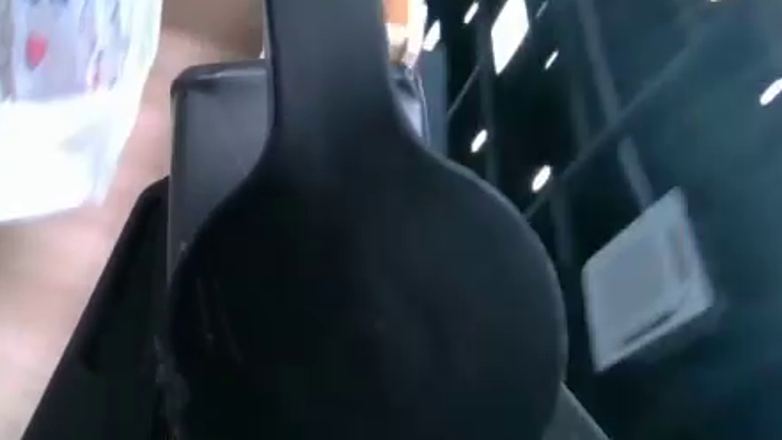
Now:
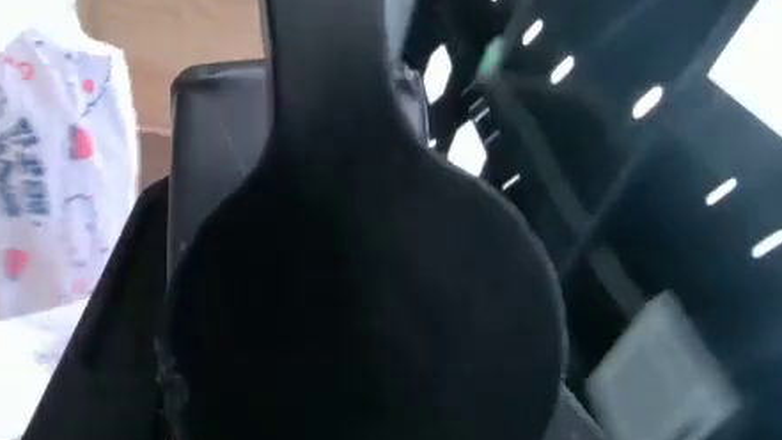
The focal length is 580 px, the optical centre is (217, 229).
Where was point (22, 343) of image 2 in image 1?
[38, 129]
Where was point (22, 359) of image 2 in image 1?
[37, 145]
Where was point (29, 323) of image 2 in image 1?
[46, 111]
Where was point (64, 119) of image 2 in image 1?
out of view
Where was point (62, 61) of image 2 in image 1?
out of view
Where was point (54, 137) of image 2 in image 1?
out of view
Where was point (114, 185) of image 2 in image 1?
out of view
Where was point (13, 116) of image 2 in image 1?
out of view
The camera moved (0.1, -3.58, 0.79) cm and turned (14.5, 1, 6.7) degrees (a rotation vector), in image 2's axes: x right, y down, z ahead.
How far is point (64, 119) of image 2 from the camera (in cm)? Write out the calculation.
Match in image 1: out of view, so can't triangulate
Depth ≈ 46.4 cm
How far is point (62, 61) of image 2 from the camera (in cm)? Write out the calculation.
Match in image 1: out of view, so can't triangulate
Depth ≈ 42.6 cm
